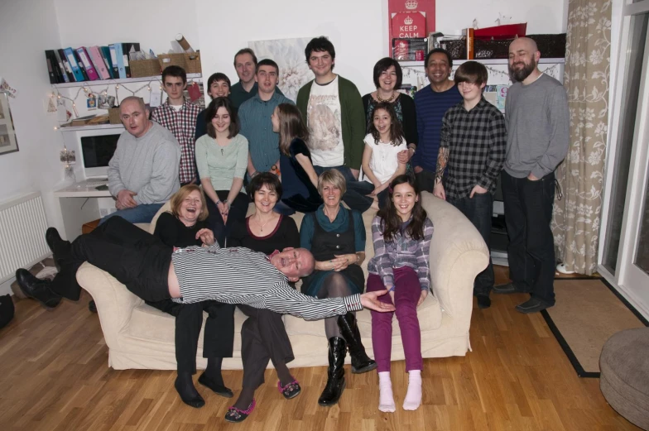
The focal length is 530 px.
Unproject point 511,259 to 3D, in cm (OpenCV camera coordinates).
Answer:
(138, 32, 391)

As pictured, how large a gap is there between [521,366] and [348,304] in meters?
1.22

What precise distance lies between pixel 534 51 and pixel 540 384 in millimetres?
2024

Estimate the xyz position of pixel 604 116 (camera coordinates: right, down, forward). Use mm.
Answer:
(2059, -730, 3889)

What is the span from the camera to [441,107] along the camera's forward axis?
3883 millimetres

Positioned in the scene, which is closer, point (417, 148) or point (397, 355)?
point (397, 355)

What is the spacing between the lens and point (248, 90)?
429 cm

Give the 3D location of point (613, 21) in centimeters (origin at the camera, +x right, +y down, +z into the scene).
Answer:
(215, -144, 393)

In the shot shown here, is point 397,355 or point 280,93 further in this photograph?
point 280,93

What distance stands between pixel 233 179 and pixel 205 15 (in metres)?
1.61

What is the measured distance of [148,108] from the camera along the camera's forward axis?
512cm

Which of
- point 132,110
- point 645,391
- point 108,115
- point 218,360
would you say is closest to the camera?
point 645,391

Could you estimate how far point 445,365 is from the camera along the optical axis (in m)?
3.10

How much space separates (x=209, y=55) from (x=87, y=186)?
69.4 inches

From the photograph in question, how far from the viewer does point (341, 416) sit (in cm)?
271

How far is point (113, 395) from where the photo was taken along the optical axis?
298 centimetres

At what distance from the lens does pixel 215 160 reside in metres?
3.86

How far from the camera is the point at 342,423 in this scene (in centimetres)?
265

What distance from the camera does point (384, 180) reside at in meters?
3.82

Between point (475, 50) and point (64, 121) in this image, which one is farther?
point (64, 121)

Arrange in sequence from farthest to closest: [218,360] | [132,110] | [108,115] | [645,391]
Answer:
[108,115] > [132,110] > [218,360] > [645,391]

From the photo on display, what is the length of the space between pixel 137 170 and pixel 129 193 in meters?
0.18

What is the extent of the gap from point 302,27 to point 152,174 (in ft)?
5.93
